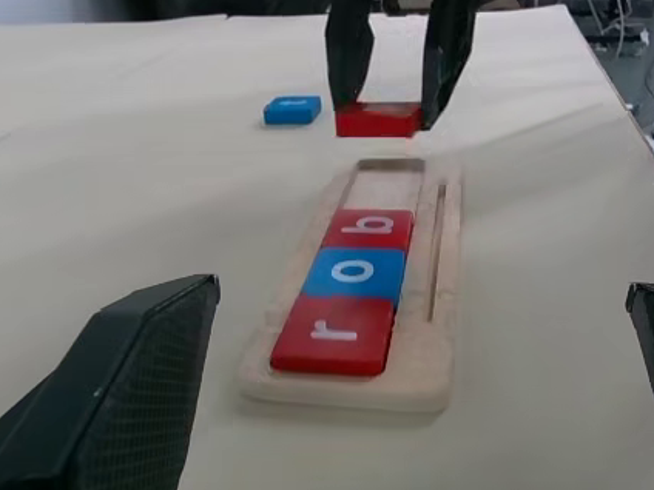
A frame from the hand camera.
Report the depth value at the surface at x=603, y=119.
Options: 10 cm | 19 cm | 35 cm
35 cm
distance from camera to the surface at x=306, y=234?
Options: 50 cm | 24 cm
24 cm
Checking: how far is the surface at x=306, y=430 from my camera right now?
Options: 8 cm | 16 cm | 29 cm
16 cm
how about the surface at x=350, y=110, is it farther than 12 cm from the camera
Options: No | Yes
Yes
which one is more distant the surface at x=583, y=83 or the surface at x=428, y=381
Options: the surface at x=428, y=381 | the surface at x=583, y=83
the surface at x=583, y=83
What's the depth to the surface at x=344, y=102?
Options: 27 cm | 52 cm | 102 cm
27 cm
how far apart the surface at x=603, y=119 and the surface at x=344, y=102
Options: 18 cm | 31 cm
18 cm
